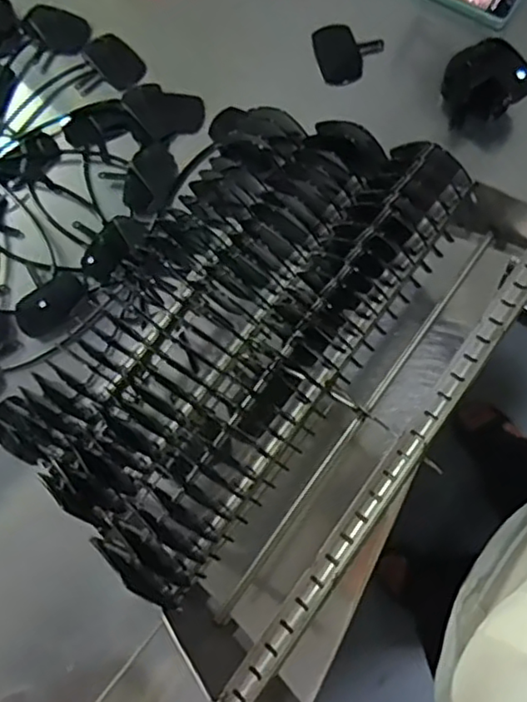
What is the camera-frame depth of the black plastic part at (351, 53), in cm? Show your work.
Edge pixels: (312, 48), (384, 48)
Physical size across the view ≈ 6.4 cm
Size in the image = 384 - 312 = 72 px
Focal length ≈ 630 px
Depth = focal length × physical size / size in the image = 630 × 6.4 / 72 = 56.0 cm
